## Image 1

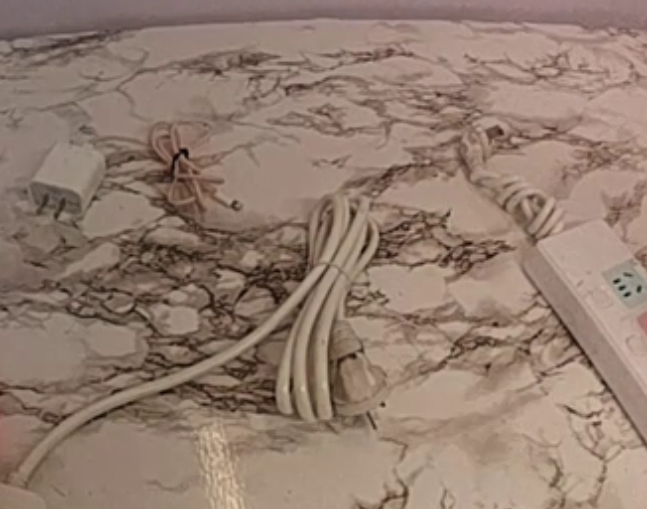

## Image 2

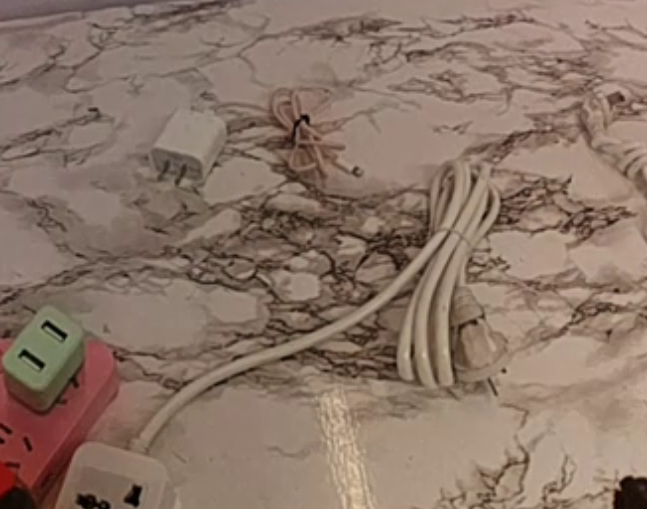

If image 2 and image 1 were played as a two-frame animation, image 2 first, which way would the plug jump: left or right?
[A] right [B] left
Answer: [B] left
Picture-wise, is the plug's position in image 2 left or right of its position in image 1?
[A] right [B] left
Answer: [A] right
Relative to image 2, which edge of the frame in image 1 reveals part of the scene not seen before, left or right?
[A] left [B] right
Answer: [B] right
